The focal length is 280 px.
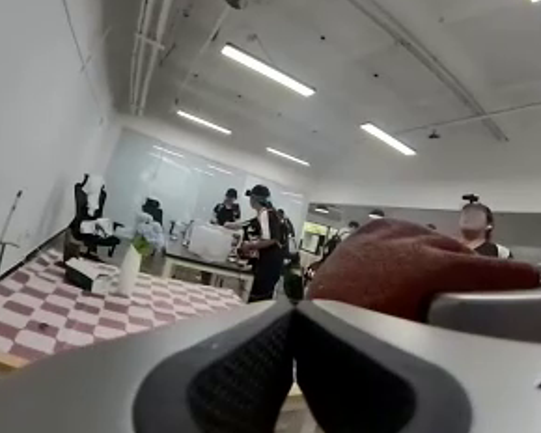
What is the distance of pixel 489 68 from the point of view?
7.088 feet

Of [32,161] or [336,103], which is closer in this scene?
[32,161]

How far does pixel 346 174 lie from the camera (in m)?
5.531

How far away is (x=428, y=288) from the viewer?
0.458 feet

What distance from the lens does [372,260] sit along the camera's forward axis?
0.165m

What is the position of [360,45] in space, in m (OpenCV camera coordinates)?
(1.008, -1.865, 2.639)

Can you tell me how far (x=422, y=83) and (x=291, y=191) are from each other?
321.6cm

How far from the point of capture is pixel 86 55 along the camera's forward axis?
6.708 ft

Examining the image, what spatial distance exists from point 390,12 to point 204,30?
2.495 m

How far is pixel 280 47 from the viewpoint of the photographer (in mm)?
3120

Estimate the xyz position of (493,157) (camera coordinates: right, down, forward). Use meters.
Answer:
(3.614, -0.819, 3.741)

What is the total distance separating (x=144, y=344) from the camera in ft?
0.243

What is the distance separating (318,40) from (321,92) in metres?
1.146

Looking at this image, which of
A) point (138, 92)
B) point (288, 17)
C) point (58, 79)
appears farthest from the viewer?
point (138, 92)

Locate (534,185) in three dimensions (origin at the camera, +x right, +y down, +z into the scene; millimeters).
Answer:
(4064, -293, 3342)

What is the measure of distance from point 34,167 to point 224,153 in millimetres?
3485

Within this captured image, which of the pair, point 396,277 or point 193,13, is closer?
point 396,277

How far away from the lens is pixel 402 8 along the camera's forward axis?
1.888m

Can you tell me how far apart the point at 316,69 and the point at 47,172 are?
341.6 cm

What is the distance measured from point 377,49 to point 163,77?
397.3 cm

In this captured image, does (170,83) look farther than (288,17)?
Yes

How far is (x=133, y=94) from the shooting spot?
4.017 meters

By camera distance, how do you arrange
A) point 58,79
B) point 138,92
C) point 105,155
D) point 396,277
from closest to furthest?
1. point 396,277
2. point 58,79
3. point 138,92
4. point 105,155
